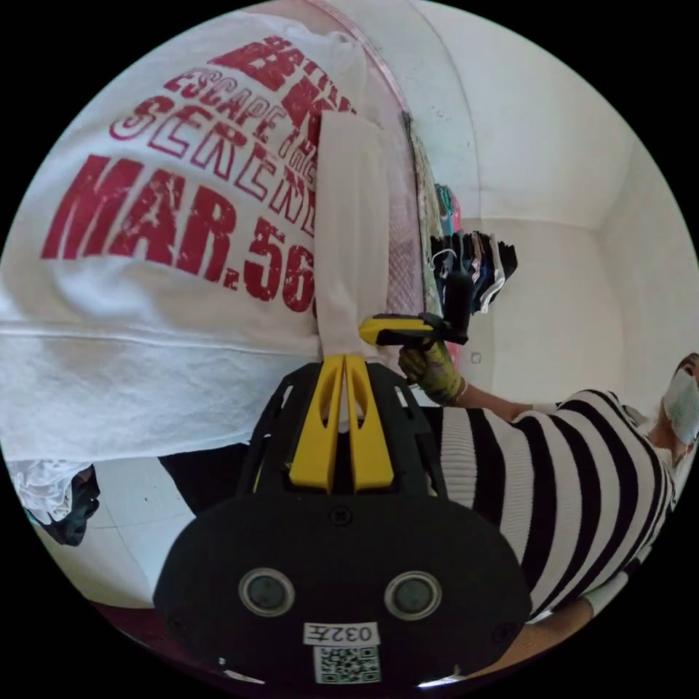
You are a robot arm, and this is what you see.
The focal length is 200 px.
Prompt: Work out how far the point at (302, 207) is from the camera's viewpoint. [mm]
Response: Around 136 millimeters

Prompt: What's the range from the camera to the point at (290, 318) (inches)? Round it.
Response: Around 6 inches

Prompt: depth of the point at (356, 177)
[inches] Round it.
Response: Around 7 inches

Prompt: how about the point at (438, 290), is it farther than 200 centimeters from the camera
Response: No

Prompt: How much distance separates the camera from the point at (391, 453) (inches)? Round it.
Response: Around 3 inches

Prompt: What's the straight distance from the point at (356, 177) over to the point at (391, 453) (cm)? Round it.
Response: Around 27 centimeters

